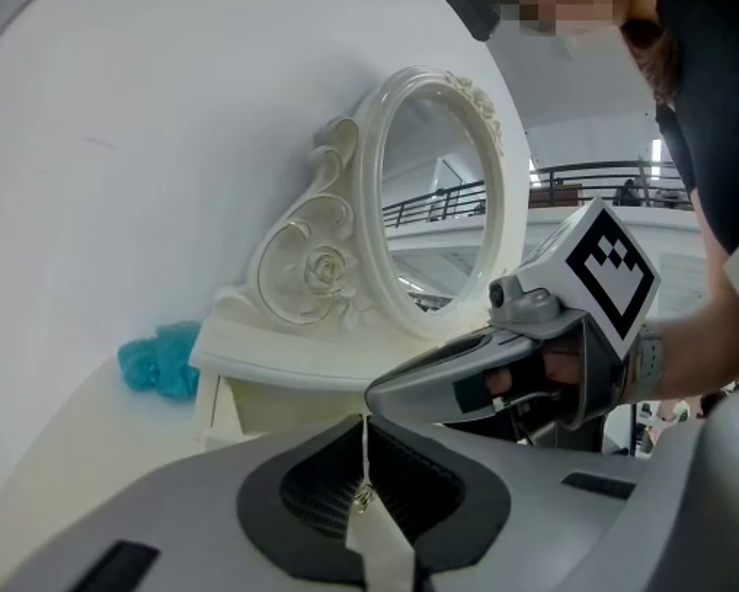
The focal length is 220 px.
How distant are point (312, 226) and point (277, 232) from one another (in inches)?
1.98

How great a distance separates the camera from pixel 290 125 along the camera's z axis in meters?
0.28

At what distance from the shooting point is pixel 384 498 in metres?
0.08

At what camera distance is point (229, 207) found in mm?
251

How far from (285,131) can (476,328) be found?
61.9cm

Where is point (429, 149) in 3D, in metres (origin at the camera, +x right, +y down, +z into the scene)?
(0.142, -0.348, 0.462)

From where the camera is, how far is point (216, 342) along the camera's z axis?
15.5 cm

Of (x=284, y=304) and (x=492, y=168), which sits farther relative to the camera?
(x=492, y=168)

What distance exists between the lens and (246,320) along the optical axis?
0.795 feet

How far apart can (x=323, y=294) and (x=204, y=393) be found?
0.18 meters

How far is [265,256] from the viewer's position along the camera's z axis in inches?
9.72

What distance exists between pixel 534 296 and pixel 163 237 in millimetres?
369

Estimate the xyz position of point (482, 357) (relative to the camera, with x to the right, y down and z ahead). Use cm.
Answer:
(5.9, 3.1, 10.4)

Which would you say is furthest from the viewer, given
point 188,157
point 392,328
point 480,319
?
point 480,319

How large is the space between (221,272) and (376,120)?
325mm

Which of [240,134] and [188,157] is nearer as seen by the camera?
[188,157]

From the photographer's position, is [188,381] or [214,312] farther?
[214,312]

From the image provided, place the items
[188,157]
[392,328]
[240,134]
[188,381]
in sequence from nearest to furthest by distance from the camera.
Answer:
[188,381] → [188,157] → [240,134] → [392,328]

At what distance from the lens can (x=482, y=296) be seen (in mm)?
563

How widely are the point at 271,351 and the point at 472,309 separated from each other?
50.0 cm

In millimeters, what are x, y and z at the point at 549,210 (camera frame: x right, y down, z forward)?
(2363, -1164, 2366)

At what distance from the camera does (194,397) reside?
0.18 meters

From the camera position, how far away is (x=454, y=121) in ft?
1.66
